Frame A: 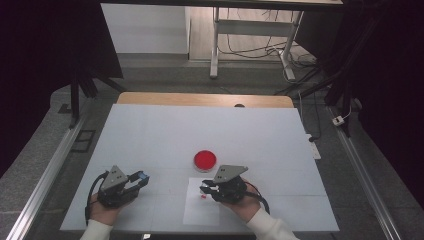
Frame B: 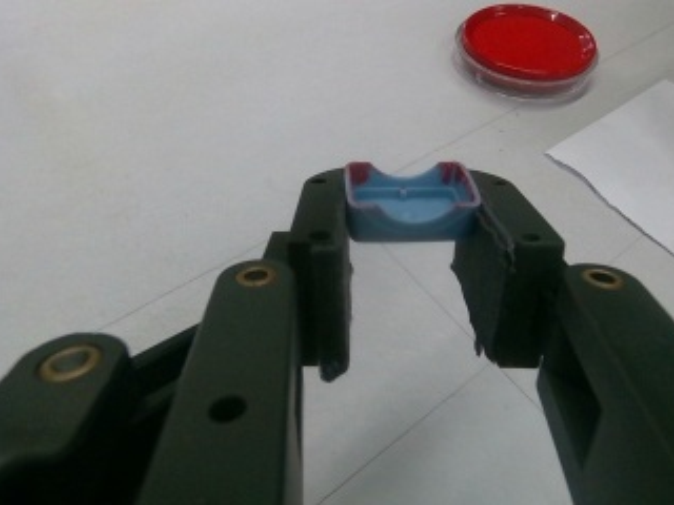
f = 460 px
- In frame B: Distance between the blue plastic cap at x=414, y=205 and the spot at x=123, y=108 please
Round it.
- Around 0.21 m, point to point.
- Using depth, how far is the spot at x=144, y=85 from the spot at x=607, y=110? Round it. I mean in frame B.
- My estimate is 0.25 m.
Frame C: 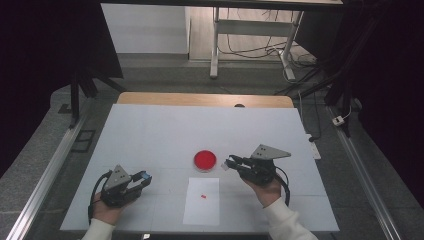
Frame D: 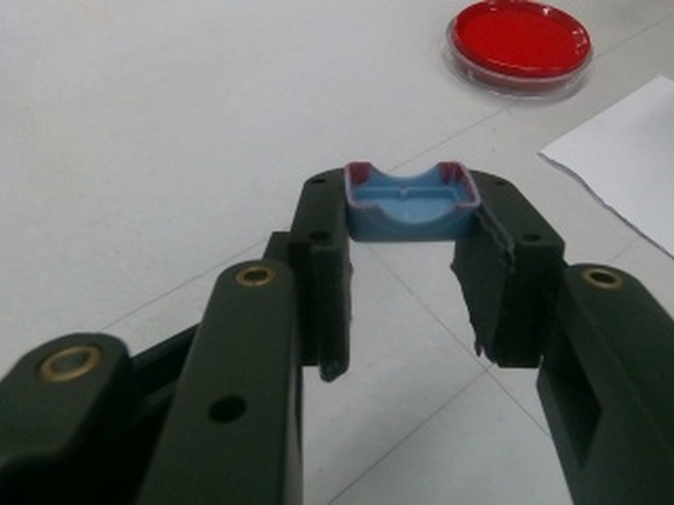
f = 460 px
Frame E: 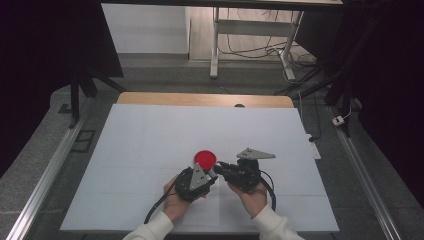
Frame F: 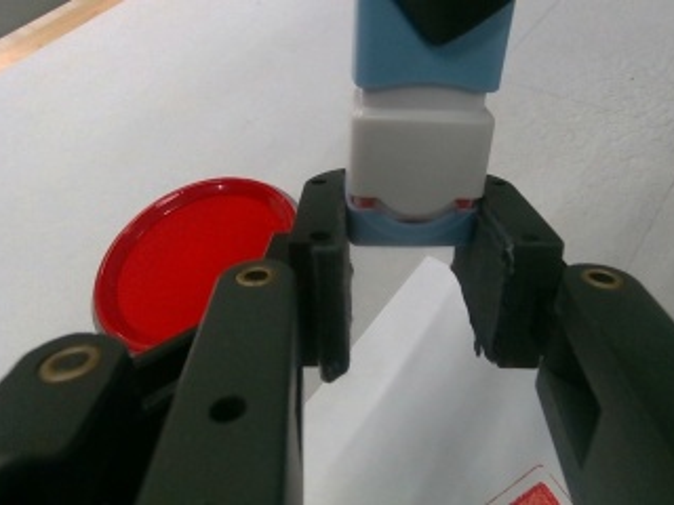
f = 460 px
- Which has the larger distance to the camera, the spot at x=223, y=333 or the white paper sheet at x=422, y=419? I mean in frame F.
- It's the white paper sheet at x=422, y=419.
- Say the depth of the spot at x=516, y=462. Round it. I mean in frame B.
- Close to 0.14 m.
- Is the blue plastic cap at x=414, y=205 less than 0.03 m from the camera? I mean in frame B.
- no
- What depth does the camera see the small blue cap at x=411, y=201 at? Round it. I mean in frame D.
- The small blue cap at x=411, y=201 sits about 0.08 m away.
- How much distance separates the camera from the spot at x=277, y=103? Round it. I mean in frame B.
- The spot at x=277, y=103 sits about 0.24 m away.
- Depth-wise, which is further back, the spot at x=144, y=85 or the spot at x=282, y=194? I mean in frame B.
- The farther one is the spot at x=144, y=85.
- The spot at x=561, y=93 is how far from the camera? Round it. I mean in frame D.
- 0.24 m.
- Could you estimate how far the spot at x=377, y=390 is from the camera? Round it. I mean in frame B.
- Looks like 0.15 m.
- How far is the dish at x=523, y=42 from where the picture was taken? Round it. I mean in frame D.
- Depth: 0.24 m.
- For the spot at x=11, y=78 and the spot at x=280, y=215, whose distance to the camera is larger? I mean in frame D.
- The spot at x=11, y=78 is the more distant one.
